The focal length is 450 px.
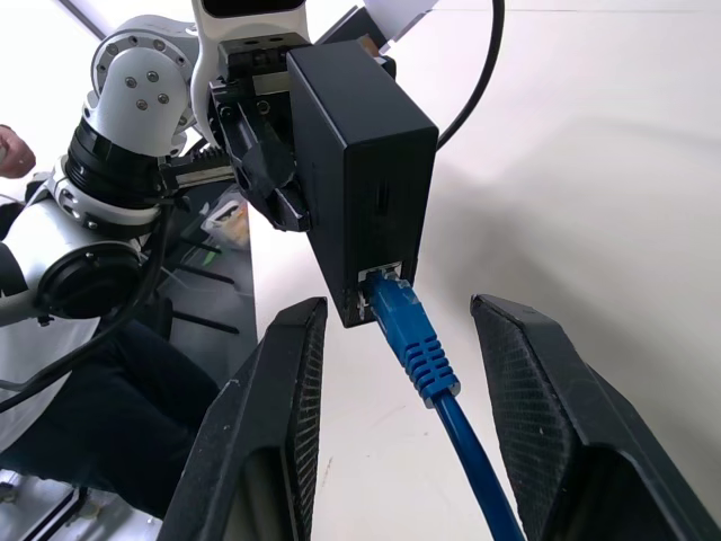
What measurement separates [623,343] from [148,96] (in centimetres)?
24.9

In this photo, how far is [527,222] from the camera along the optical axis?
250mm

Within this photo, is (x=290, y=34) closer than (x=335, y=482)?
Yes

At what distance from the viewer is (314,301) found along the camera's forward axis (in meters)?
0.091

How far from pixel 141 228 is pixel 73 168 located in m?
0.050

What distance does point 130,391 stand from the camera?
80.7 centimetres

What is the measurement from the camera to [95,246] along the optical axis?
0.856ft

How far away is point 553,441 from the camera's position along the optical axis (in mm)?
62

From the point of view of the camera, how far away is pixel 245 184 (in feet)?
0.523

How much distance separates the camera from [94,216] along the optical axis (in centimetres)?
25.7

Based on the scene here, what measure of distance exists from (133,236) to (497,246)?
0.222 metres

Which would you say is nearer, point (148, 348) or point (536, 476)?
point (536, 476)

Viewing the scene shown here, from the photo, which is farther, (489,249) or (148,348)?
(148,348)

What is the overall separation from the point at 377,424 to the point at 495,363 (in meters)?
0.153

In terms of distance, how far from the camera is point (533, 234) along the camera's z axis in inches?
9.54

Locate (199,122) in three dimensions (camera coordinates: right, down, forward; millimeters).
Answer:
(-64, -62, 183)

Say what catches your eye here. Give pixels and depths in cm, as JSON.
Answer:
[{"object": "small black box", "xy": [358, 169], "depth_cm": 9.4}]

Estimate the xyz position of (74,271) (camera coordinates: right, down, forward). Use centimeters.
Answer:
(-16.0, 0.0, 25.3)
